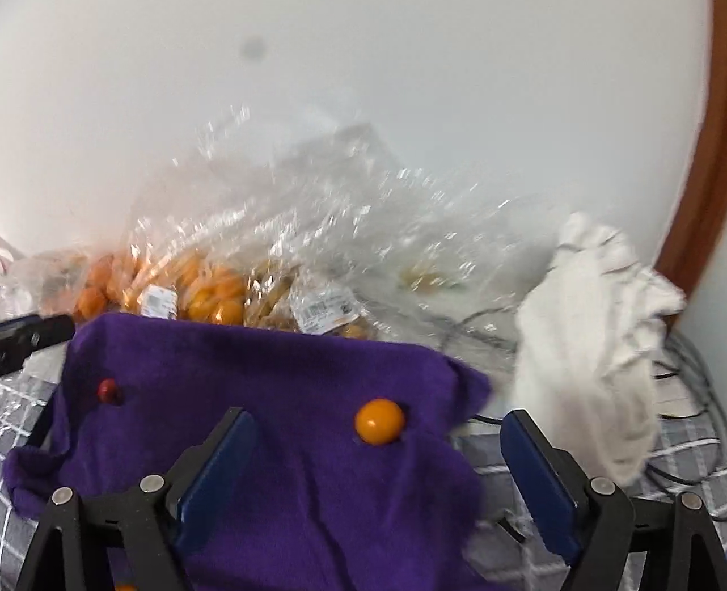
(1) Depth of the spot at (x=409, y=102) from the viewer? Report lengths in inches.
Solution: 12.0 in.
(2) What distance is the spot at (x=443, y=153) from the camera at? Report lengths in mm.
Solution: 334 mm.
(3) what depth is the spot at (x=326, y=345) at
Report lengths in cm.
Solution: 27.0 cm.
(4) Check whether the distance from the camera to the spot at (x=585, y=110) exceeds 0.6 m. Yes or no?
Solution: No.
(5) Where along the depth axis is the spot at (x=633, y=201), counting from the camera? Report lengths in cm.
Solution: 33.3 cm.
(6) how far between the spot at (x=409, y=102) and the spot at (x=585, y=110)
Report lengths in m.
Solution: 0.193 m.
